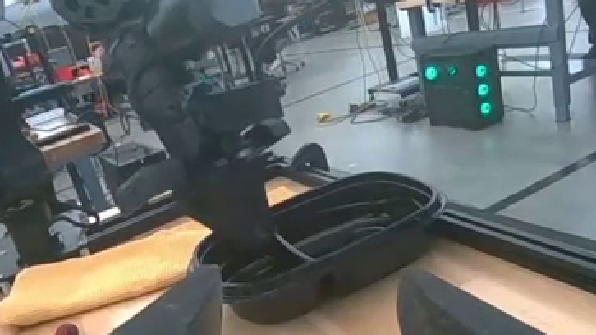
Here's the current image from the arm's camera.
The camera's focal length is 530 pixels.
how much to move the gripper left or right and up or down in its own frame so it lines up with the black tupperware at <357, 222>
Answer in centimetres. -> 8.5cm right and 14.6cm down.
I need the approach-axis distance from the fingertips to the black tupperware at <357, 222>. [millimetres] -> Approximately 413mm.
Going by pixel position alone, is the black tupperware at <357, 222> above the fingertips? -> Yes.
